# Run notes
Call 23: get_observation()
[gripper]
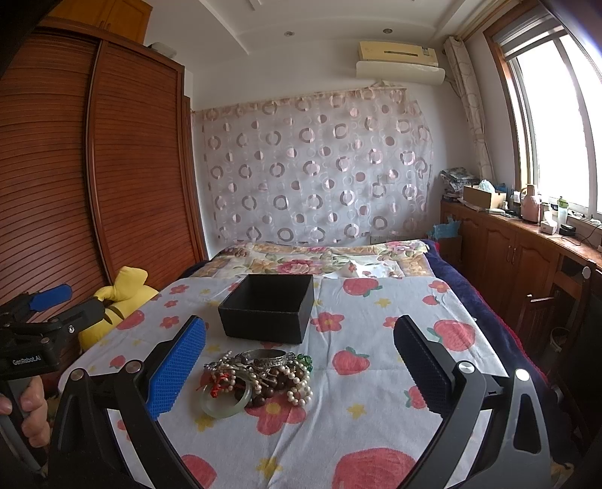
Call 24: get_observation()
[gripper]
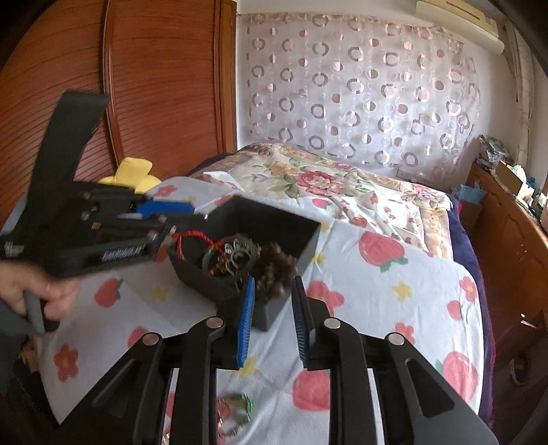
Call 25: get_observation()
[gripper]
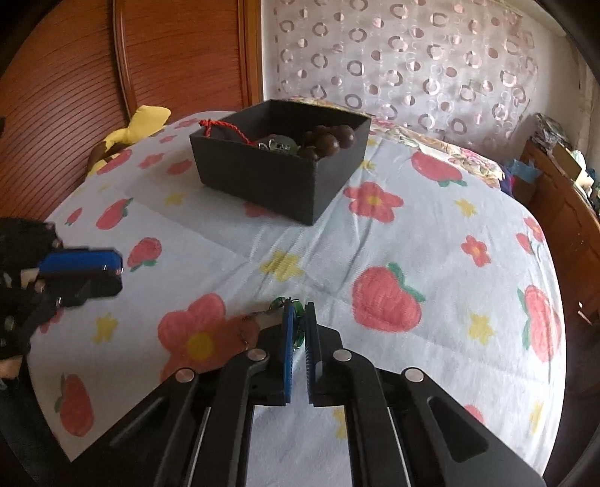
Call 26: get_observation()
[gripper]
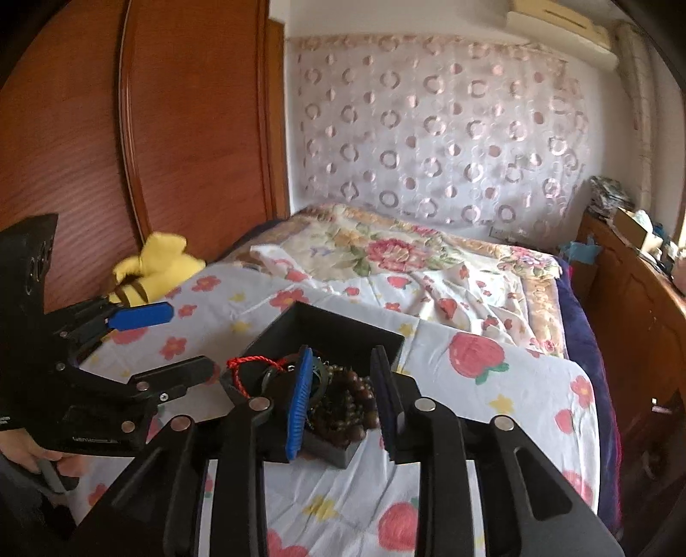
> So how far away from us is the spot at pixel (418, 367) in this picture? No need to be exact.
about 0.3 metres
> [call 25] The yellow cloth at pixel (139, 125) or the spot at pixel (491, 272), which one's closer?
the spot at pixel (491, 272)
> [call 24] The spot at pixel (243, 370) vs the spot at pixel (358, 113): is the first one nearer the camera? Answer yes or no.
yes
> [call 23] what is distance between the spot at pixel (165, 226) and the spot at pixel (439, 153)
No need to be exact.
about 2.4 metres
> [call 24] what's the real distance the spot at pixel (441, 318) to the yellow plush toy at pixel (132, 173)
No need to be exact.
about 0.9 metres
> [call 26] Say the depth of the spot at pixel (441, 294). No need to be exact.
about 0.8 metres
